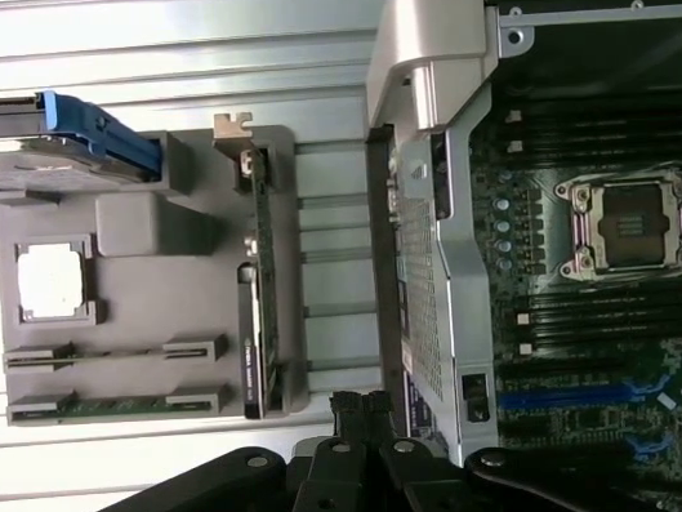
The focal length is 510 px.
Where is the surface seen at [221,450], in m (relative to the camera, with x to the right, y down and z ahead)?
(-0.089, 0.144, 0.372)

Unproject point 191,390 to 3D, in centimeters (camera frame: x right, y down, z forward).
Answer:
(-10.5, 9.4, 35.3)

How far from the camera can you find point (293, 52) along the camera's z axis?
1.218 feet

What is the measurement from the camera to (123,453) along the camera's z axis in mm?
371

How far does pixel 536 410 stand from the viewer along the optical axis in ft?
1.173

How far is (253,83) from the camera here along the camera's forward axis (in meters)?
0.371

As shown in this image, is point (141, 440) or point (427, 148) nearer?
point (427, 148)

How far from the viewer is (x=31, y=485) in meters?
0.371

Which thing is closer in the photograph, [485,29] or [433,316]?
[485,29]

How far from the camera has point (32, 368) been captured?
1.110 feet

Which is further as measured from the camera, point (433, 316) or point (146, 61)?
point (146, 61)

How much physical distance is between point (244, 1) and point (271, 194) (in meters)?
0.144

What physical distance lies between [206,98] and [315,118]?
0.264 ft

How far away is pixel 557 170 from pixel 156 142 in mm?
272

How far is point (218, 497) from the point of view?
89 millimetres

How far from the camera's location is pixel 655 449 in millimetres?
349

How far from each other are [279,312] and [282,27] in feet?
0.682

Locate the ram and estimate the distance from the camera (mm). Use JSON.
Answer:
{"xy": [119, 404], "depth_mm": 352}
